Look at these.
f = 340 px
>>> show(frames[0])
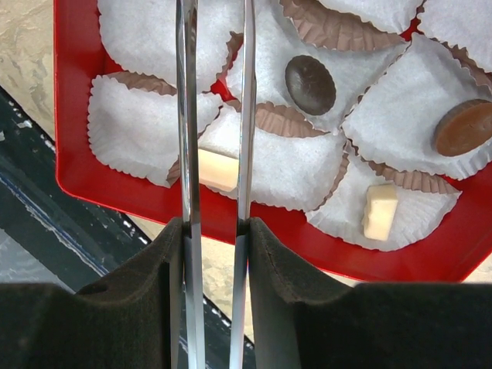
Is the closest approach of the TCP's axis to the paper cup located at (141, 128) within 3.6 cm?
no
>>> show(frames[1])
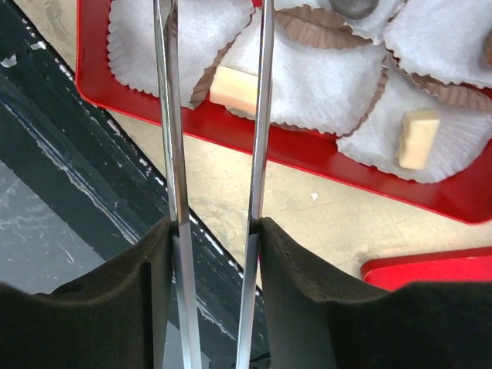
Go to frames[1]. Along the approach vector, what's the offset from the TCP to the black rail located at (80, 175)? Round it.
11 cm
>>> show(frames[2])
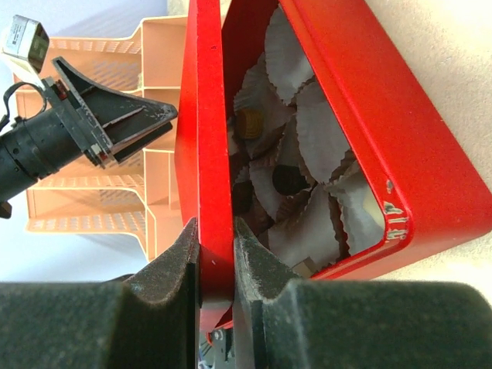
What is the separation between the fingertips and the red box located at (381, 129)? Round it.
8 cm
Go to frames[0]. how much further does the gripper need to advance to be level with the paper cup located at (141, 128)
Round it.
10 cm
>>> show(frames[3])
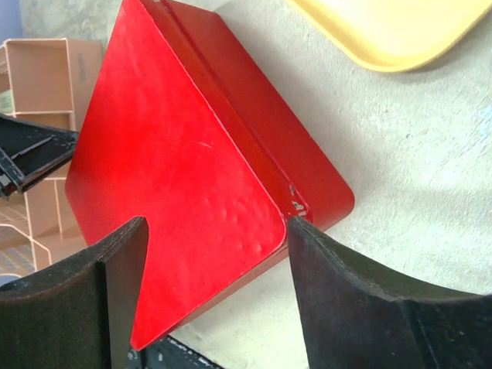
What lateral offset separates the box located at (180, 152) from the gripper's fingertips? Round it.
2 cm left
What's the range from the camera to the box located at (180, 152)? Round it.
21 cm
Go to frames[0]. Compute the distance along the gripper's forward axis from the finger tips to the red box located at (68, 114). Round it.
7 cm
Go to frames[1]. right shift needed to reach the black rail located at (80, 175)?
no
